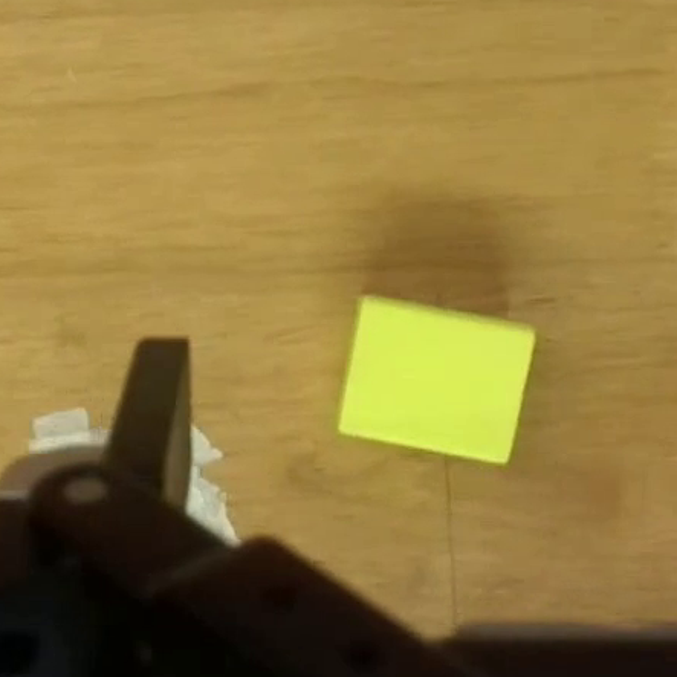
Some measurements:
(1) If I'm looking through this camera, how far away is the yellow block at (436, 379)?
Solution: 21.8 centimeters.
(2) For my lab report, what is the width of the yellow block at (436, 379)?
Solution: 3.5 centimeters.
